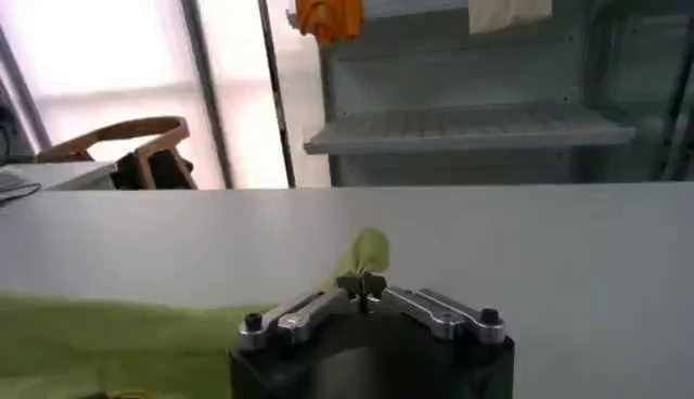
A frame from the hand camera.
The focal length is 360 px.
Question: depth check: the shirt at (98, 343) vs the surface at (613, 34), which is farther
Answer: surface at (613, 34)

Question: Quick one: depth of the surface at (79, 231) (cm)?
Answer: 50.9

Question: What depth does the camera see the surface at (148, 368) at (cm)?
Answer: 24.2

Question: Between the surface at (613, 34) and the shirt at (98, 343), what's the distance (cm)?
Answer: 145.6

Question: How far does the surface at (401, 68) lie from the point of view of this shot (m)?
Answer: 1.318

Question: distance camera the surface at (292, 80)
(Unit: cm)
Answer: 164.4

